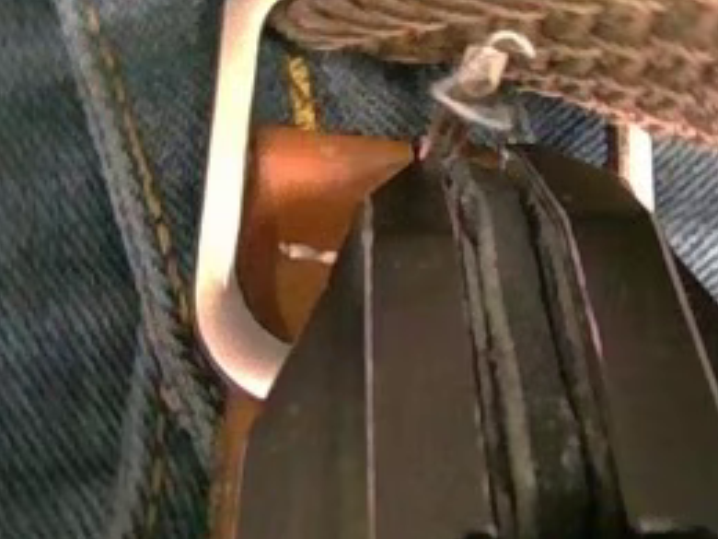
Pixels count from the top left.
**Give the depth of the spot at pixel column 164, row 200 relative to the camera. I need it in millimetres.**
Around 101mm.

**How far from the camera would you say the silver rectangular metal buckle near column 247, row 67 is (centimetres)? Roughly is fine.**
Around 10cm.

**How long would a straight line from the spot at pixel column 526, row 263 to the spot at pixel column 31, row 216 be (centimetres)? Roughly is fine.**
Around 5cm.

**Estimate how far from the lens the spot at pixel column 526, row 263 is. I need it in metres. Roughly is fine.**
Around 0.07m.

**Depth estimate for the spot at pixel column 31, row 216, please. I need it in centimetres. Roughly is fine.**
Around 10cm.

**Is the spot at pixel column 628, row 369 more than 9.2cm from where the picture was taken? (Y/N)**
N.

